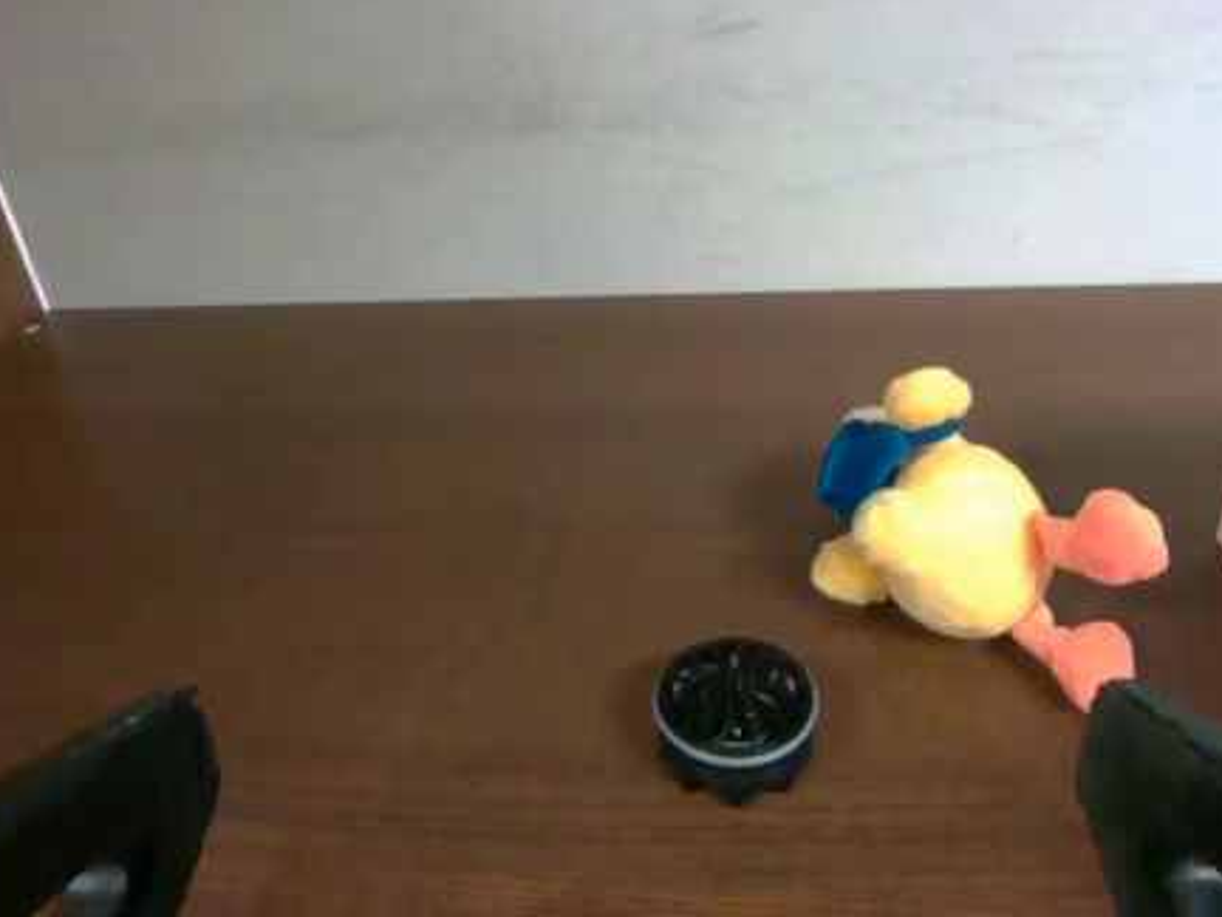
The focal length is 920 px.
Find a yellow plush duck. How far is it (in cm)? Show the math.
Location: (954, 547)
Edge pixels: (826, 455), (1116, 584)
Size in pixels = √((1116 − 826)² + (584 − 455)²) = 317 px
Actual size ≈ 10.9 cm
Distance from the camera = focal length × actual size / size in pixels = 920 × 10.9 / 317 = 31.6 cm
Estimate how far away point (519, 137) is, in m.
0.585
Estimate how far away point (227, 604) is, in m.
0.381
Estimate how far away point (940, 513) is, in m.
0.308
